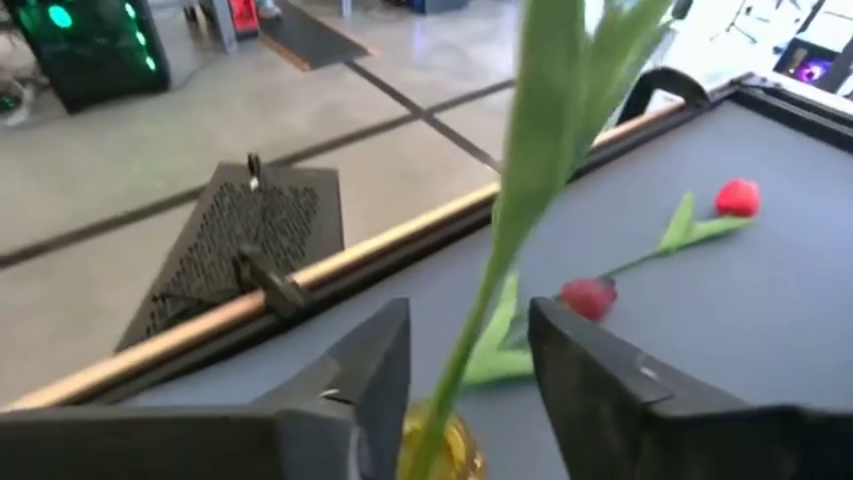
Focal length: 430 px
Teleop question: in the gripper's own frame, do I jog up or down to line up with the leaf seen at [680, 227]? Down.
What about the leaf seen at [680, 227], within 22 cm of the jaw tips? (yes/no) No.
